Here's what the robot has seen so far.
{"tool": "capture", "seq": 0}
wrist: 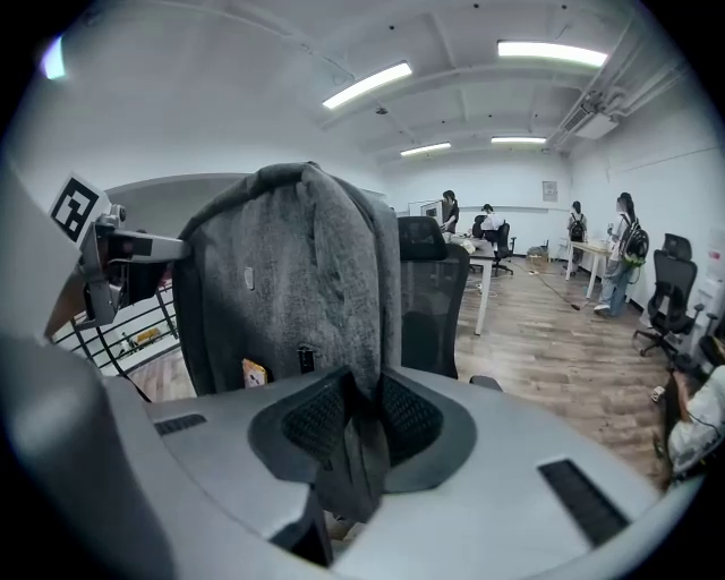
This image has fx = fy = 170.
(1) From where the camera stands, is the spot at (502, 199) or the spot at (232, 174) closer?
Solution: The spot at (232, 174)
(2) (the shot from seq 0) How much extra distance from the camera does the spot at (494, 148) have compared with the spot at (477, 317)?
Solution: 159 cm
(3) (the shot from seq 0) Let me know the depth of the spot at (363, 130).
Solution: 357 cm
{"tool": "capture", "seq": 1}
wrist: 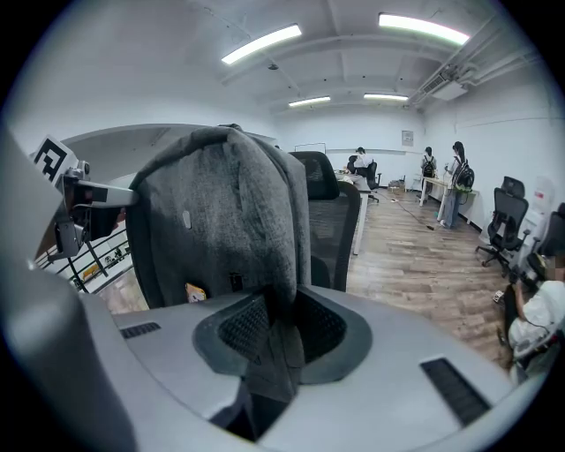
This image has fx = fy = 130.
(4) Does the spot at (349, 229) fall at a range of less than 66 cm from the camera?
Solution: Yes
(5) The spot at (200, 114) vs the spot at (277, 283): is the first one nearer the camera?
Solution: No
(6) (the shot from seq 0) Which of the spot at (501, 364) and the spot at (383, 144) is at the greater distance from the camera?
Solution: The spot at (383, 144)
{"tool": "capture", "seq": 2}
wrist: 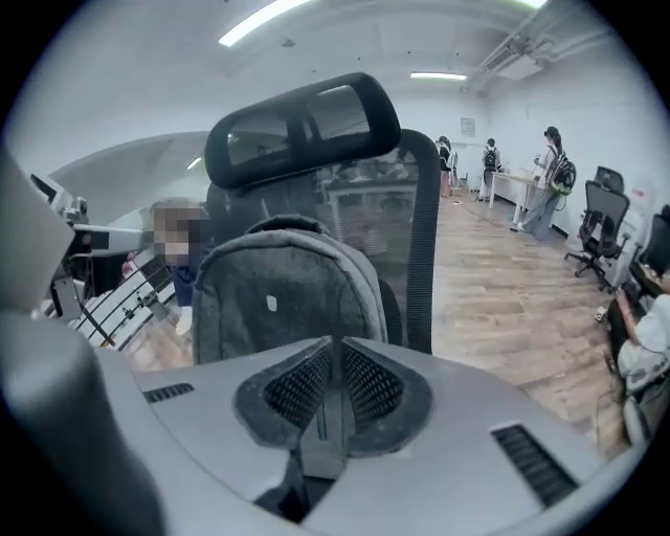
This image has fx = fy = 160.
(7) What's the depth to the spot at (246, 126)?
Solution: 24 cm
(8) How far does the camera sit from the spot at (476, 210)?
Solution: 267 cm
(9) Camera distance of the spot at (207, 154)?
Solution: 22 cm
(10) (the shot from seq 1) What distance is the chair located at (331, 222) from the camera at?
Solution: 51 cm
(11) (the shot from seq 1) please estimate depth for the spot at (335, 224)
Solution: 51 cm
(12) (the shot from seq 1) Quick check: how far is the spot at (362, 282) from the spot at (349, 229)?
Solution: 107 cm
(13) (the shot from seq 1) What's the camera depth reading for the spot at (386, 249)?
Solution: 157 cm
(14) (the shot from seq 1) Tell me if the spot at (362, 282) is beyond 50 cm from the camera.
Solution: Yes
